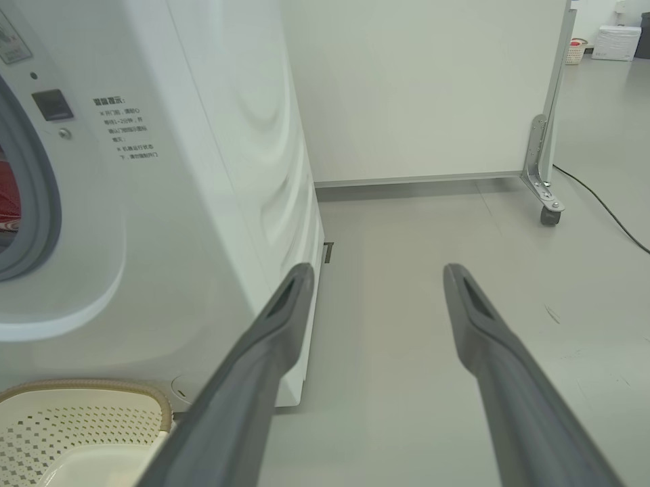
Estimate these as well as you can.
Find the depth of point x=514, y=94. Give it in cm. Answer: Point x=514, y=94 sits about 75.9cm away.
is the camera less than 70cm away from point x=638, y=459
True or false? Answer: true
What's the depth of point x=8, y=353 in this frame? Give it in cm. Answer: Point x=8, y=353 sits about 42.4cm away.
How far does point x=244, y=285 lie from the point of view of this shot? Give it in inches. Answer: The camera is 13.6in from point x=244, y=285.
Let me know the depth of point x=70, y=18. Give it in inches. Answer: The depth is 8.8in.
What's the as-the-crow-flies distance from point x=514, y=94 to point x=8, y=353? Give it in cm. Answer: ~102.6cm
